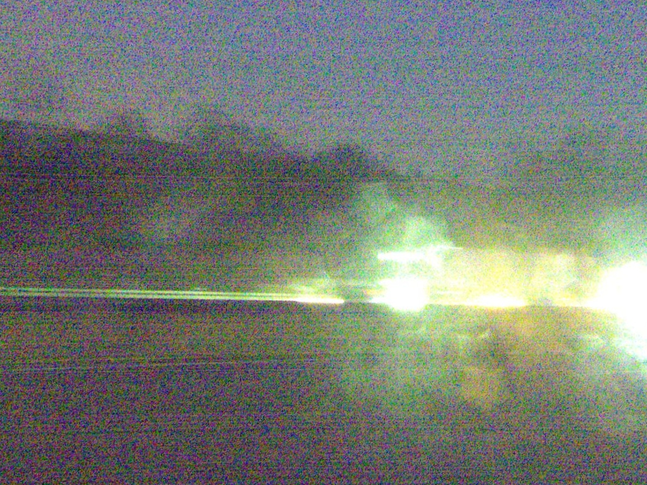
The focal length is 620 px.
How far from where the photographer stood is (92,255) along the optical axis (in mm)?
38419

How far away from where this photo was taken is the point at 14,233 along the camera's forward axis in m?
36.9

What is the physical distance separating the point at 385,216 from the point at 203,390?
1654 inches

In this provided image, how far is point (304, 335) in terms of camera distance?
580 inches

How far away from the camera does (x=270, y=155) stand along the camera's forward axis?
171 feet

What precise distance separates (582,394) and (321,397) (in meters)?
3.83

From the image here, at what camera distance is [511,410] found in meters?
7.37

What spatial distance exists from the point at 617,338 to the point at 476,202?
43.8 metres

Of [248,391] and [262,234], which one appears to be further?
[262,234]

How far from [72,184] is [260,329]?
31.8 m

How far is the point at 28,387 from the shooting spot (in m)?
8.72

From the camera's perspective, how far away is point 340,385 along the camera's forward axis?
896 centimetres

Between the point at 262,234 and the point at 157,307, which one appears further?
the point at 262,234

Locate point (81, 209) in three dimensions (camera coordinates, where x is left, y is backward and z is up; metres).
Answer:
(14.88, -39.91, 1.91)

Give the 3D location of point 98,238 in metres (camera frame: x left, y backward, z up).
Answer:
(13.96, -40.07, 0.18)

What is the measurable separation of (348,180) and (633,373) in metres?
44.9

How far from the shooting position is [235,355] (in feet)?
42.8

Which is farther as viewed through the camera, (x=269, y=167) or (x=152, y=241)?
(x=269, y=167)

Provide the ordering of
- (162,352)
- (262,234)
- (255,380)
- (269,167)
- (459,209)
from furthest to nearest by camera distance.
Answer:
(459,209) > (269,167) > (262,234) > (162,352) > (255,380)

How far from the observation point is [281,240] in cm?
4441

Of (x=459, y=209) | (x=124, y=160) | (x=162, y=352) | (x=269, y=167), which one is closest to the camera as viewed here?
(x=162, y=352)

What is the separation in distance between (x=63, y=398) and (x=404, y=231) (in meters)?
42.7

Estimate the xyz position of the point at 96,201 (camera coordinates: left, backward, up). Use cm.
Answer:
(1431, -4084, 243)
